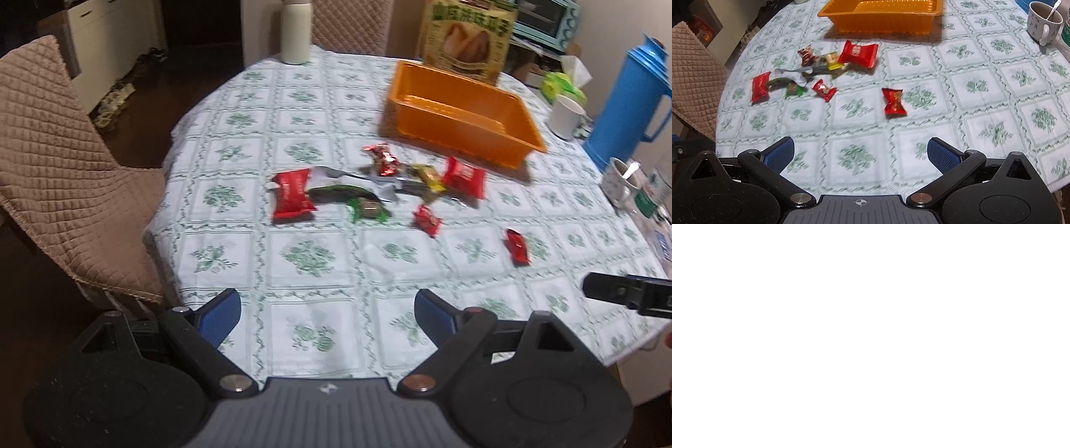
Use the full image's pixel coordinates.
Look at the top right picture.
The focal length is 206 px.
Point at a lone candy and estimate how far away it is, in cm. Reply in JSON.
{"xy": [893, 101], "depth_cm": 30.7}
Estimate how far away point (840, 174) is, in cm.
26.9
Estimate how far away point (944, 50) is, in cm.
37.1
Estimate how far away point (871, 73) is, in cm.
37.8
